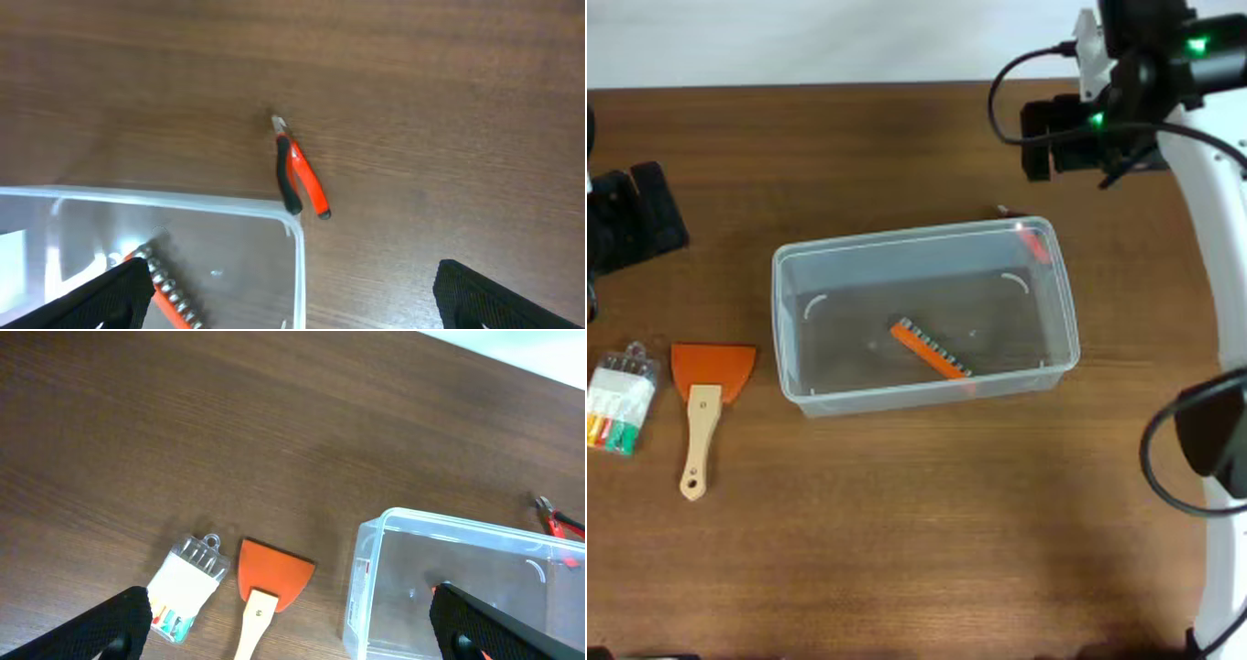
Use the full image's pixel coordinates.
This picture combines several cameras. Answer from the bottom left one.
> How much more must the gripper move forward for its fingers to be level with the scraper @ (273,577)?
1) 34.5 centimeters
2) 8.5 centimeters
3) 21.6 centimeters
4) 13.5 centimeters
3
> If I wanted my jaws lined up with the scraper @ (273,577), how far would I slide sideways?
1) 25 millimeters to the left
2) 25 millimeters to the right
1
